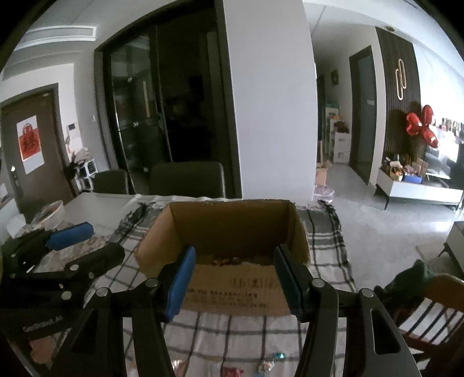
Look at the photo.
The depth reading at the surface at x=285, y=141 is 120.2 centimetres.
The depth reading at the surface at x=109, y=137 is 158.2 centimetres.
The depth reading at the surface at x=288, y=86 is 100.0 centimetres.
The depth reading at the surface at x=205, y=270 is 19.3 centimetres.
